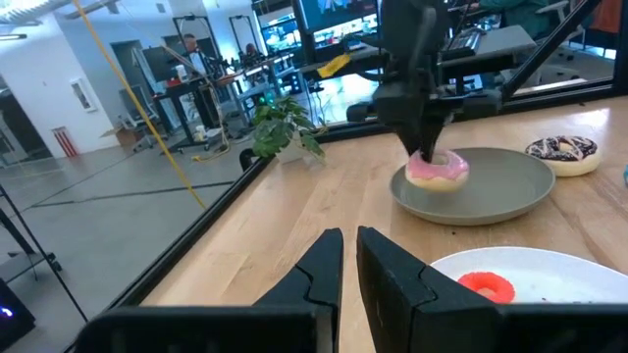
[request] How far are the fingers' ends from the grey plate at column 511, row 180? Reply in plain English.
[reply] Distance from the fingertips to the grey plate at column 511, row 180: 40.6 centimeters.
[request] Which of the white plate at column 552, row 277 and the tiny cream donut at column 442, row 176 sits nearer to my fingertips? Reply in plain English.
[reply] Between the white plate at column 552, row 277 and the tiny cream donut at column 442, row 176, the end effector is closest to the white plate.
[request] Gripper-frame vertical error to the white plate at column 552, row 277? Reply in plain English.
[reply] The up/down move of the end effector in its own frame that lines it up with the white plate at column 552, row 277 is 11.7 centimeters down.
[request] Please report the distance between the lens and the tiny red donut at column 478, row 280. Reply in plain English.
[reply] From the lens, the tiny red donut at column 478, row 280 is about 27.5 centimeters away.
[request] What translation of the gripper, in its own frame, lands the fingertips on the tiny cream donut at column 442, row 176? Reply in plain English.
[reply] Measured from the fingertips in the end effector's frame, the tiny cream donut at column 442, row 176 lies 15.1 centimeters to the right, 8.0 centimeters down and 29.2 centimeters forward.
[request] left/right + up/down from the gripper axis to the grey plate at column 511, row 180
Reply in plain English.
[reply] In the gripper frame, pointing the fingers straight at the grey plate at column 511, row 180 calls for a shift of 25.2 centimeters to the right and 9.2 centimeters down.
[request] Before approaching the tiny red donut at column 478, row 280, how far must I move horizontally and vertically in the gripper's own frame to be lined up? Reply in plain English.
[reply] To center the tiny red donut at column 478, row 280 on the tool axis, the gripper moves 13.1 centimeters to the right and 12.2 centimeters down.
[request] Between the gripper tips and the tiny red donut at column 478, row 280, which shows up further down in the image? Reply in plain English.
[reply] In the image, the tiny red donut at column 478, row 280 appears further down.
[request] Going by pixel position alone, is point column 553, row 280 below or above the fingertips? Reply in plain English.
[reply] In the photo, point column 553, row 280 is below the fingertips.
